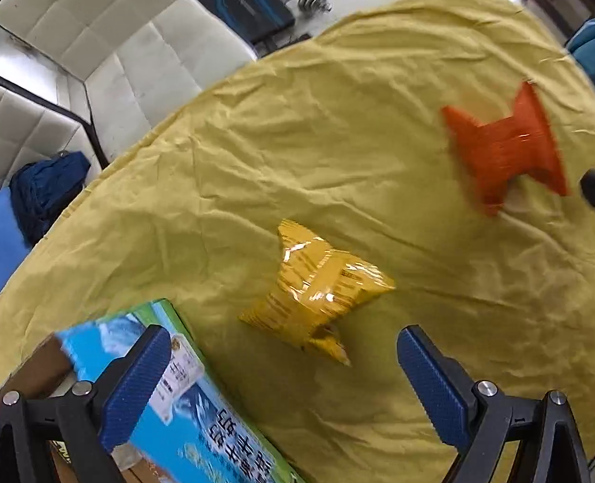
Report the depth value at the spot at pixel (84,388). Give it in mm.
Estimated at 62mm.

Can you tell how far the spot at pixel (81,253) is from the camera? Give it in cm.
24.1cm.

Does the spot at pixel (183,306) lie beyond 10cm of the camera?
Yes.

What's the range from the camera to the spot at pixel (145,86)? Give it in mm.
Maybe 578mm.

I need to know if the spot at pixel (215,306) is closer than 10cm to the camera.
No.

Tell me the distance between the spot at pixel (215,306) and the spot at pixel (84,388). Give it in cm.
~17.0cm

